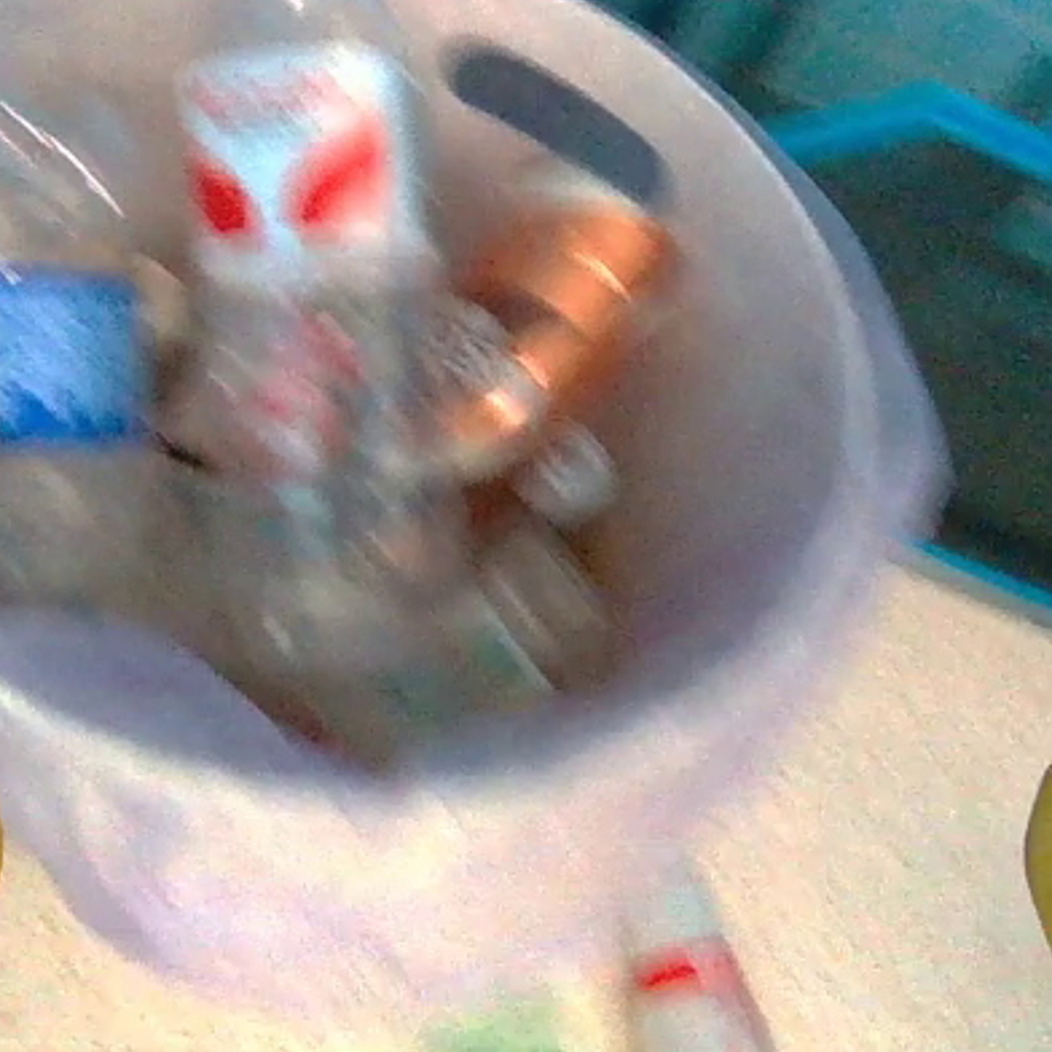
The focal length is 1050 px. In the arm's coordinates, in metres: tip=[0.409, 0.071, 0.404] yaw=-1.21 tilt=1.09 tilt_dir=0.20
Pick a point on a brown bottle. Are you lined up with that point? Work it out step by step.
Brown bottle: at (564, 299)
Spot straight below the gripper: (310, 968)
Gap right in the image: about 0.057 m
Gap up in the image: about 0.185 m
Image right, in the arm's axes = (cos(yaw), sin(yaw)) = (cos(-1.21), sin(-1.21)) = (0.353, -0.936)
Image up, in the arm's axes = (-sin(yaw), cos(yaw)) = (0.936, 0.353)
Move = gap right * image right + gap up * image up = 0.057 * (0.353, -0.936) + 0.185 * (0.936, 0.353) = (0.193, 0.012) m
New position = tip + move = (0.409, 0.071) + (0.193, 0.012) = (0.602, 0.083) m
Distance to move = sqrt(0.193^2 + 0.012^2) = 0.193 m
Lined up (within 0.02 m)? 0.193 >= 0.02, so no
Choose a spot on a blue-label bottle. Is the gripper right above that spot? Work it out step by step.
Blue-label bottle: at (9, 352)
Spot straight below the gripper: (310, 968)
Gap right in the image: about -0.084 m
Gap up in the image: about 0.125 m
Image right, in the arm's axes = (cos(yaw), sin(yaw)) = (cos(-1.21), sin(-1.21)) = (0.353, -0.936)
Image up, in the arm's axes = (-sin(yaw), cos(yaw)) = (0.936, 0.353)
Move = gap right * image right + gap up * image up = -0.084 * (0.353, -0.936) + 0.125 * (0.936, 0.353) = (0.087, 0.123) m
New position = tip + move = (0.409, 0.071) + (0.087, 0.123) = (0.496, 0.194) m
Distance to move = sqrt(0.087^2 + 0.123^2) = 0.151 m
Lined up (within 0.02 m)? 0.151 >= 0.02, so no
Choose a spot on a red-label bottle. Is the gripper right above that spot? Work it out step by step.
Red-label bottle: at (296, 165)
Spot straight below the gripper: (310, 968)
Gap right in the image: about -0.027 m
Gap up in the image: about 0.172 m
Image right, in the arm's axes = (cos(yaw), sin(yaw)) = (cos(-1.21), sin(-1.21)) = (0.353, -0.936)
Image up, in the arm's axes = (-sin(yaw), cos(yaw)) = (0.936, 0.353)
Move = gap right * image right + gap up * image up = -0.027 * (0.353, -0.936) + 0.172 * (0.936, 0.353) = (0.151, 0.086) m
New position = tip + move = (0.409, 0.071) + (0.151, 0.086) = (0.560, 0.157) m
Distance to move = sqrt(0.151^2 + 0.086^2) = 0.174 m
Lined up (within 0.02 m)? 0.174 >= 0.02, so no
